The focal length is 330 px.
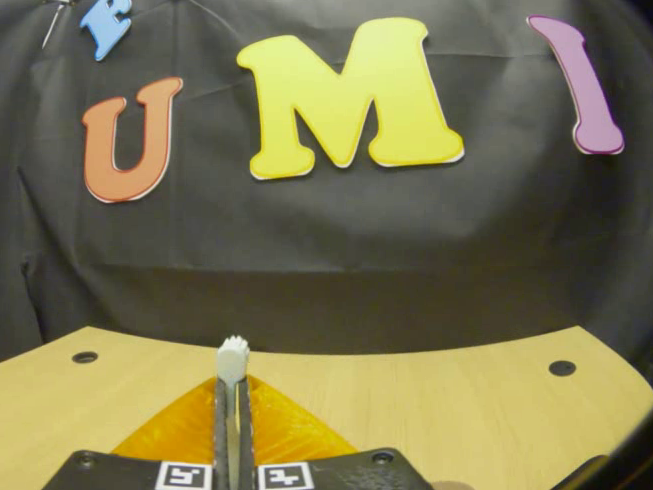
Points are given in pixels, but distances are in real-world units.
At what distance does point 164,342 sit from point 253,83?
2.110 feet

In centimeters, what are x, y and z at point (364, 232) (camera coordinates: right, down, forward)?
(6.3, -2.3, 52.5)

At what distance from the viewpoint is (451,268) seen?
0.51m

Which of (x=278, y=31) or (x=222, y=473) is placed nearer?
(x=222, y=473)

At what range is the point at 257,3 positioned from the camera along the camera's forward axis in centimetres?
52.4

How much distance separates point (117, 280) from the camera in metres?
0.61

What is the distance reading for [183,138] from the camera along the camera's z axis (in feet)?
1.90

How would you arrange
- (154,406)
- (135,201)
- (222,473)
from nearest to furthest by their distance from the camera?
(222,473) < (154,406) < (135,201)

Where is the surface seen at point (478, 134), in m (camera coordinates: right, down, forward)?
(0.273, -0.202, 0.473)

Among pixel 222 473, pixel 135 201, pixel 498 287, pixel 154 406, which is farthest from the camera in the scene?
pixel 135 201

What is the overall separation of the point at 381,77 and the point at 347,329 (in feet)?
1.67

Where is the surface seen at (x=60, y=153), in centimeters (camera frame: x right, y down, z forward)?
(-73.5, -30.4, 64.1)

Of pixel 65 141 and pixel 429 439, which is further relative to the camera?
pixel 65 141

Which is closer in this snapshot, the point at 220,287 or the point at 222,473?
the point at 222,473

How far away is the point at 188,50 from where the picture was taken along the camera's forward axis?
571 mm

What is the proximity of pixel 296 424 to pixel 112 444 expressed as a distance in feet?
1.17

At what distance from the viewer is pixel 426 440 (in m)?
0.31

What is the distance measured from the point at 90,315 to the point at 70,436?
493 mm

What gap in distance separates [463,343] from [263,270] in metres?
0.41

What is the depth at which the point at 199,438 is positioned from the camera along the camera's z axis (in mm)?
83

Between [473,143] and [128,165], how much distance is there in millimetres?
716

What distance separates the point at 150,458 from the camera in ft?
0.21

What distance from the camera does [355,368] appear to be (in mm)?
513
